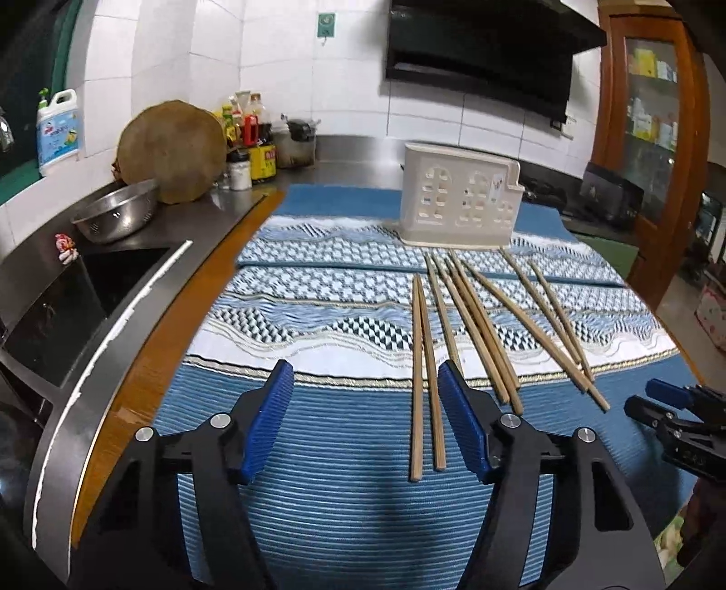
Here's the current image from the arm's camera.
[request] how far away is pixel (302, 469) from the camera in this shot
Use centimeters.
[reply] 15.3 centimeters, roughly.
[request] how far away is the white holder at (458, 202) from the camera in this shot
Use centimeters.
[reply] 37.0 centimeters, roughly.
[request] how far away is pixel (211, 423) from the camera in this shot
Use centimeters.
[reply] 6.8 centimeters, roughly.
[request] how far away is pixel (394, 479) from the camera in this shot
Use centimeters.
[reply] 15.1 centimeters, roughly.
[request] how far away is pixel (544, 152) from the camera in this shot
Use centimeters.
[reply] 108.1 centimeters, roughly.
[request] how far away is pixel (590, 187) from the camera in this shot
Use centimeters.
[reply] 90.3 centimeters, roughly.
